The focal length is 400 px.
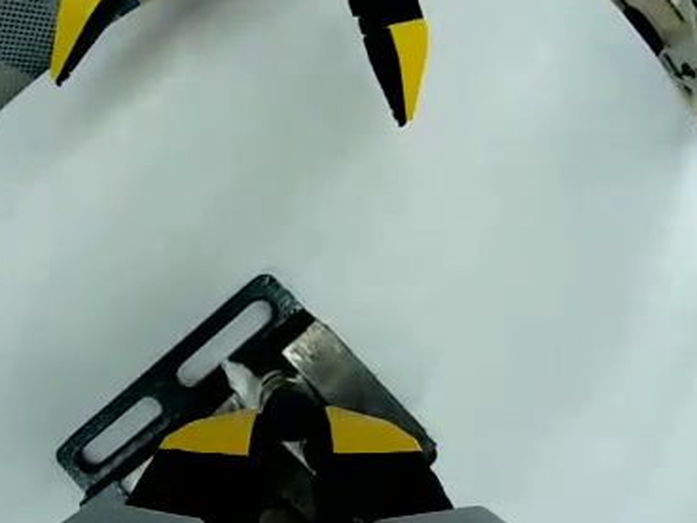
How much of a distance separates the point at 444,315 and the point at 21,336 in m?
0.230

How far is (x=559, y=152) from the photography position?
0.262m

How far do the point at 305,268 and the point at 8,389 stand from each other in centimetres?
17.8

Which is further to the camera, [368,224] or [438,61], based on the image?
[438,61]

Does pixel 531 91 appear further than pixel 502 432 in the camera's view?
Yes

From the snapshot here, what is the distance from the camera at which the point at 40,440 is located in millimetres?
151

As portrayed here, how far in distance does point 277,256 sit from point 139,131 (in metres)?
0.102

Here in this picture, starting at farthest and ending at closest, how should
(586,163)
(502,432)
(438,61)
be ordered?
1. (586,163)
2. (438,61)
3. (502,432)

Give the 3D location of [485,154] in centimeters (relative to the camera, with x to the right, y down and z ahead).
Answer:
(9.0, -6.6, 24.2)

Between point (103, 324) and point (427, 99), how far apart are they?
228 mm

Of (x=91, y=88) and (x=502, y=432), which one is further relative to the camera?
(x=502, y=432)

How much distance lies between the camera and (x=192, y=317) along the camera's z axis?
183 millimetres

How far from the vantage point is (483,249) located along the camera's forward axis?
23.1cm

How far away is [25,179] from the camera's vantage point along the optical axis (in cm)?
16.6

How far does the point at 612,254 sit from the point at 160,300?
1.019 feet

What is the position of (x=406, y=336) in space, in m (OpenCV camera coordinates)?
(0.031, 0.040, 0.211)

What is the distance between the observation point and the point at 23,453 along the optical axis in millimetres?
147

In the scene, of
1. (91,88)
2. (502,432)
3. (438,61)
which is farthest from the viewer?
(438,61)

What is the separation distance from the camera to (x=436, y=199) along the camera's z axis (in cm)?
22.7

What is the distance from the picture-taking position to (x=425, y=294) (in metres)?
0.217

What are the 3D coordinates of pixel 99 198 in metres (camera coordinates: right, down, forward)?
(-0.128, -0.031, 0.177)

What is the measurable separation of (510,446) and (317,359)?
156mm

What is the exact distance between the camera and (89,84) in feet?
0.596
